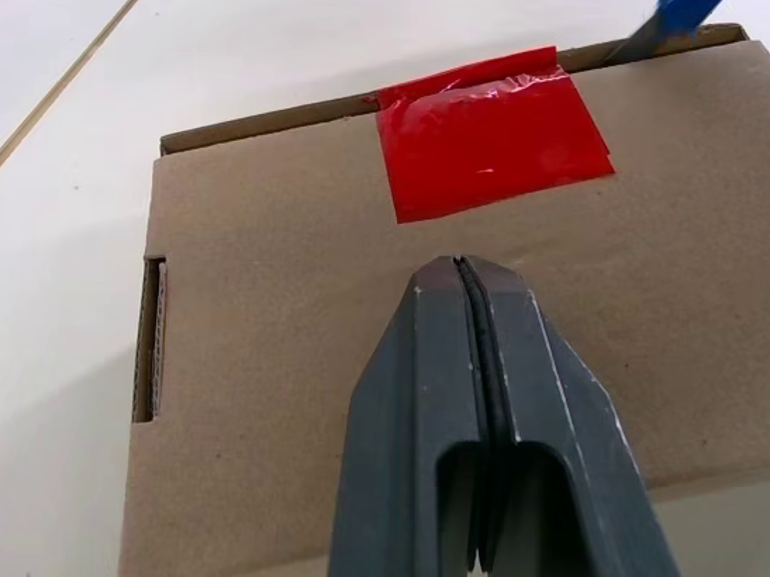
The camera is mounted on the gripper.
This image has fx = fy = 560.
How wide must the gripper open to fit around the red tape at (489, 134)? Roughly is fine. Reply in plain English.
Just about 5 cm.
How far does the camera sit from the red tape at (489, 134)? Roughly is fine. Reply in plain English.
It's about 12 cm away.
